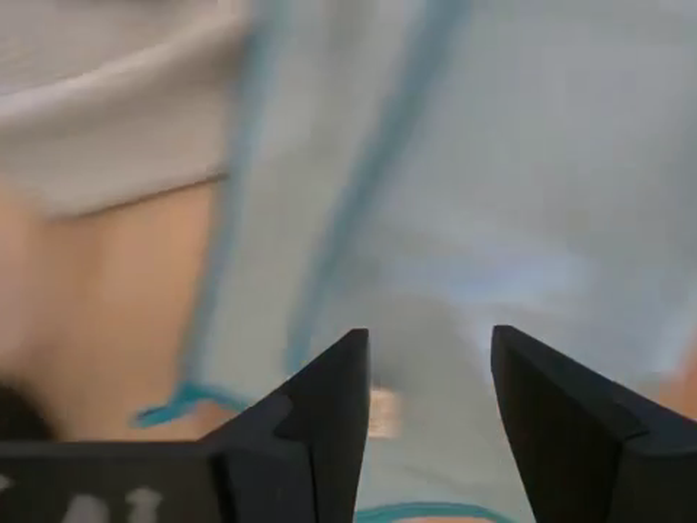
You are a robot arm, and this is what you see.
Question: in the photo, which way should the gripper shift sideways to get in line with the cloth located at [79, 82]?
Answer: Left

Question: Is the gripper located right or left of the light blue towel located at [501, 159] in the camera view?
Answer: Left

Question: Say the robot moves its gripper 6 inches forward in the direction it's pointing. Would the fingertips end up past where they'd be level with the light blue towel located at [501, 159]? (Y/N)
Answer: Y

